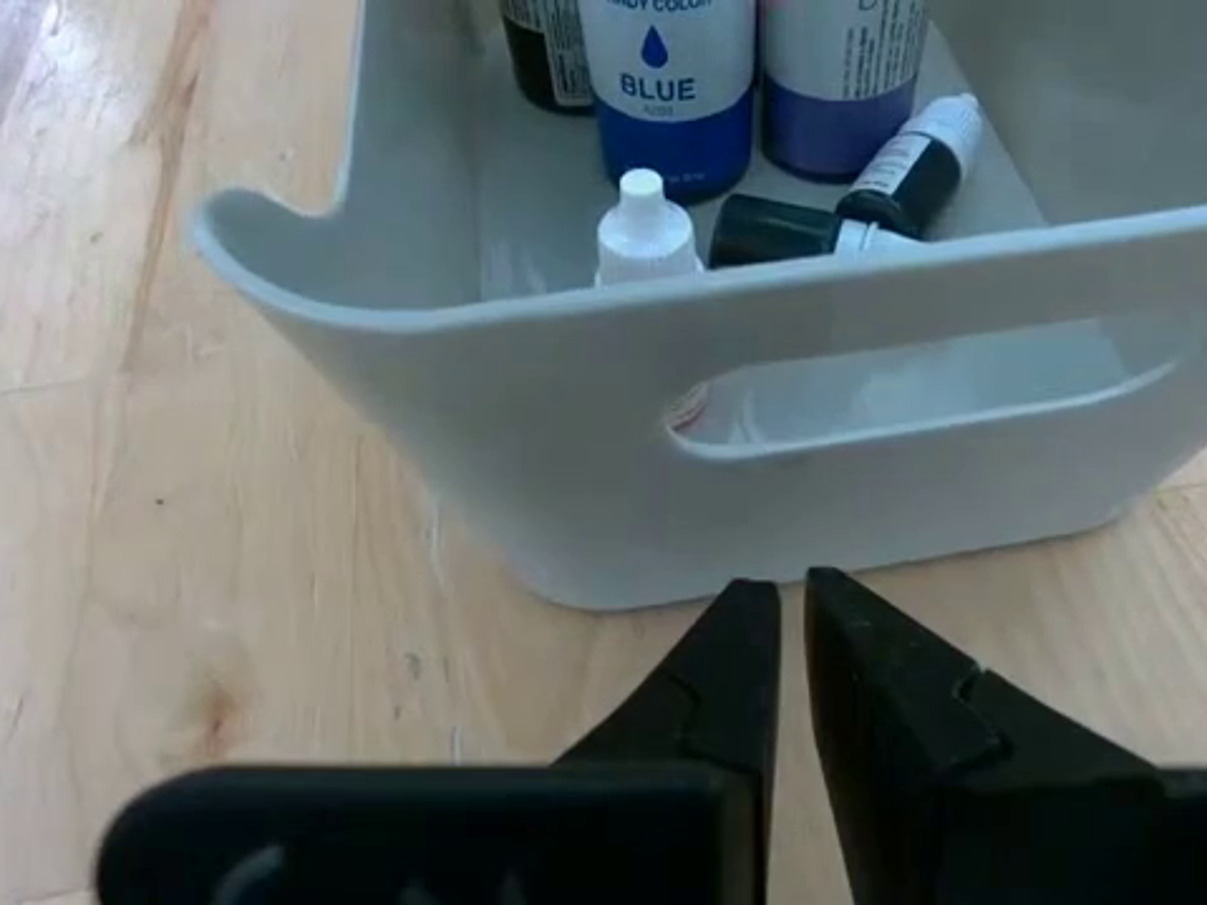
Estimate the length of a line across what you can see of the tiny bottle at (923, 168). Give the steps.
Real size ≈ 1.7 cm
Edge pixels: (889, 142), (954, 193)
Size in pixels = √((954 − 889)² + (193 − 142)²) = 83 px
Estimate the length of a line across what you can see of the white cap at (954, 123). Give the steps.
Real size ≈ 1.4 cm
Edge pixels: (928, 105), (979, 141)
Size in pixels = √((979 − 928)² + (141 − 105)²) = 62 px
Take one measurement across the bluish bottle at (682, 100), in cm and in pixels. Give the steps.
Real size ≈ 3.2 cm
Edge pixels: (595, 100), (752, 100)
Size in pixels = 752 − 595 = 157 px
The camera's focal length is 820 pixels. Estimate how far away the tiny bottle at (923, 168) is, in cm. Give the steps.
Distance from the camera = focal length × real size ÷ size in pixels = 820 × 1.7 ÷ 83 = 16.8 cm
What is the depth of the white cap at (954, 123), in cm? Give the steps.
Distance from the camera = focal length × real size ÷ size in pixels = 820 × 1.4 ÷ 62 = 18.5 cm
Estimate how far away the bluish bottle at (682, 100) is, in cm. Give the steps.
Distance from the camera = focal length × real size ÷ size in pixels = 820 × 3.2 ÷ 157 = 16.7 cm
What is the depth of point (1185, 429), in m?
0.108
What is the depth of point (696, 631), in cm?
8.5
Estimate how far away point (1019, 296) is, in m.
0.074
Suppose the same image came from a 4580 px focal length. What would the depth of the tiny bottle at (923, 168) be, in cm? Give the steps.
Distance from the camera = focal length × real size ÷ size in pixels = 4580 × 1.7 ÷ 83 = 93.8 cm
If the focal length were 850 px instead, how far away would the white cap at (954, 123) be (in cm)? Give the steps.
Distance from the camera = focal length × real size ÷ size in pixels = 850 × 1.4 ÷ 62 = 19.2 cm
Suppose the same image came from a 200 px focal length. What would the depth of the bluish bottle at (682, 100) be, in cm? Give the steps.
Distance from the camera = focal length × real size ÷ size in pixels = 200 × 3.2 ÷ 157 = 4.1 cm
